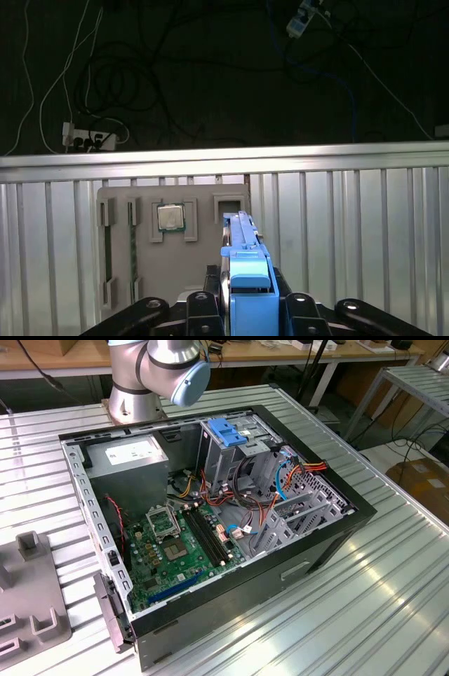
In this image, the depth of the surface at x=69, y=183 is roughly 0.39 m.
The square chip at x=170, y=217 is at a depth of 0.37 m.
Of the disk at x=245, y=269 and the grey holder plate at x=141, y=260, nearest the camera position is the disk.
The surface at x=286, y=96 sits 1.24 m from the camera.
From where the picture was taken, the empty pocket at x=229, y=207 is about 0.37 m away.
